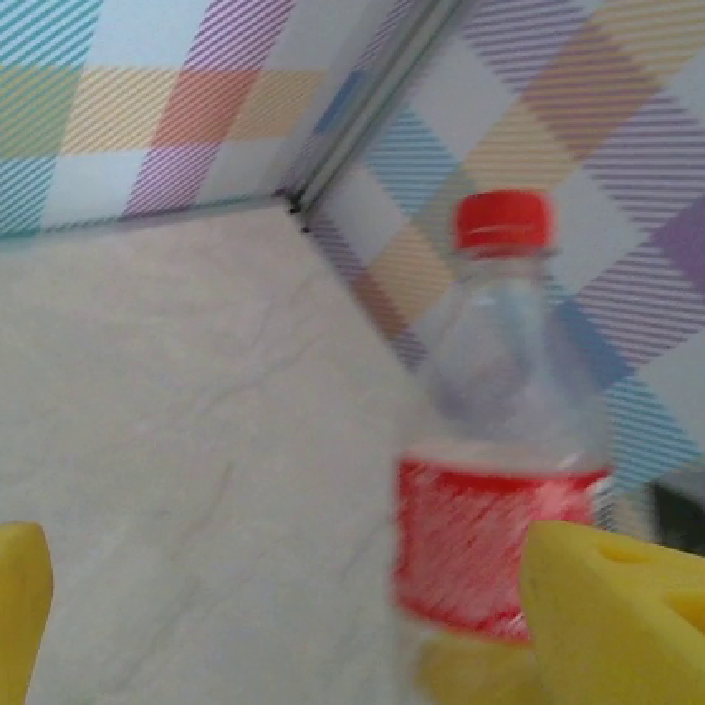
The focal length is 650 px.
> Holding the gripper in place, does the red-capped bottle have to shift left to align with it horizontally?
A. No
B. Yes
B
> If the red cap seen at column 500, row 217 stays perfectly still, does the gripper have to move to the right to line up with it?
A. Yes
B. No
A
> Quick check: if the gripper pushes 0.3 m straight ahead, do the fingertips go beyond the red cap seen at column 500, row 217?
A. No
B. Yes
B
